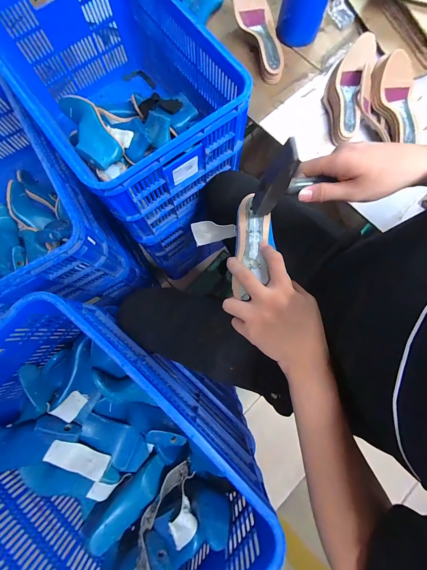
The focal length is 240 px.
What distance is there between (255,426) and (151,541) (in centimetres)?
95.5

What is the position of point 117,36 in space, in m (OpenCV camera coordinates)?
(-0.318, -0.821, 0.797)

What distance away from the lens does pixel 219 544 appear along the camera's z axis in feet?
1.491

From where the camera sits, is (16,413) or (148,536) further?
(16,413)

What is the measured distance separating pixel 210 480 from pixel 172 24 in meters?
1.127

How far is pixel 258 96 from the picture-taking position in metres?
0.658

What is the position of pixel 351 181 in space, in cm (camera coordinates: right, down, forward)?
(16.8, -12.6, 29.3)

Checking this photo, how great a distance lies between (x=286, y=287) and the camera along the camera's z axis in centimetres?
31.1

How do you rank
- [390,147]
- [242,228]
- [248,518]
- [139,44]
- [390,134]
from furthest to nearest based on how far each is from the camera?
[139,44]
[390,134]
[248,518]
[242,228]
[390,147]

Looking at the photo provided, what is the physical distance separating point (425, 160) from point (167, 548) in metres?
0.788

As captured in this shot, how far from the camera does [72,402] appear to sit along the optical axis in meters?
0.543

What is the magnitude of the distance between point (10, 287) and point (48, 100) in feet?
2.204

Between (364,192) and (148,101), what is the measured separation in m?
0.687

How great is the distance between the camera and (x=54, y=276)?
599 millimetres

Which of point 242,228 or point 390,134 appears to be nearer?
point 242,228

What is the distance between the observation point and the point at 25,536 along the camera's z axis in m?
0.485

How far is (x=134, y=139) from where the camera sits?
0.708m

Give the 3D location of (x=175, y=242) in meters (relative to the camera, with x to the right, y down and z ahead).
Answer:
(-0.149, -0.166, 0.941)

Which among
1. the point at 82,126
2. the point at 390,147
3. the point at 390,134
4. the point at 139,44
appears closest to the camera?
the point at 390,147

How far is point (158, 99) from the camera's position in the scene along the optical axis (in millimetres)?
679

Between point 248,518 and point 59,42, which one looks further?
point 59,42

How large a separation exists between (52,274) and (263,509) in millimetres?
642

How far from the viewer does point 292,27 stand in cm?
66.7
